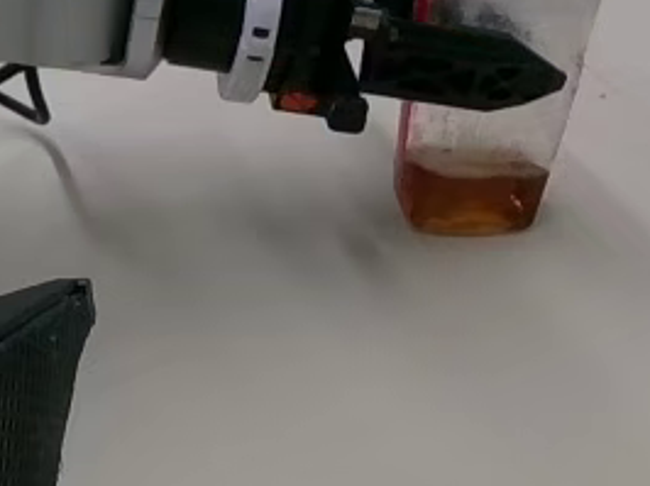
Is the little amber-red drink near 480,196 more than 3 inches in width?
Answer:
no
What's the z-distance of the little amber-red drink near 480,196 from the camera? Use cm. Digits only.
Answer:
37.2
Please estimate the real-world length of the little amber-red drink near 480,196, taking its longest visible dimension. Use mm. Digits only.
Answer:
55
